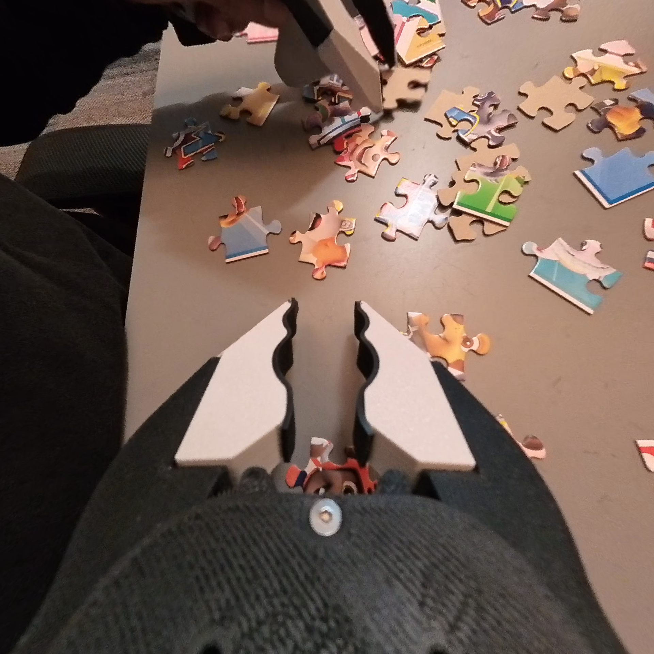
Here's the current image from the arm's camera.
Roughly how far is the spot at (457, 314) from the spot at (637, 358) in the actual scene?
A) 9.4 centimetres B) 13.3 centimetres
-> A) 9.4 centimetres
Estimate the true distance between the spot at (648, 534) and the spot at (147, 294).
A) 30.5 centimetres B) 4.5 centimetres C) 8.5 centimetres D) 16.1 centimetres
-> A) 30.5 centimetres
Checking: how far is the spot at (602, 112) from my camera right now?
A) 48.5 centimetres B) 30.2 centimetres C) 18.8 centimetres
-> C) 18.8 centimetres
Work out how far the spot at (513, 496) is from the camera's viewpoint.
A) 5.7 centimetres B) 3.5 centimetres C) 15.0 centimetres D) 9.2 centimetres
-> A) 5.7 centimetres
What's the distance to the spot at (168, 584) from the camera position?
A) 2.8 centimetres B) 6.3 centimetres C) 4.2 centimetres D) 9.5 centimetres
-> C) 4.2 centimetres
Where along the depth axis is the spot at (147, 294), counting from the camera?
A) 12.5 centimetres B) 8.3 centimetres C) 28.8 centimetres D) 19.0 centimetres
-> D) 19.0 centimetres
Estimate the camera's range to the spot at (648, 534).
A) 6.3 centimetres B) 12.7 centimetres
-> B) 12.7 centimetres
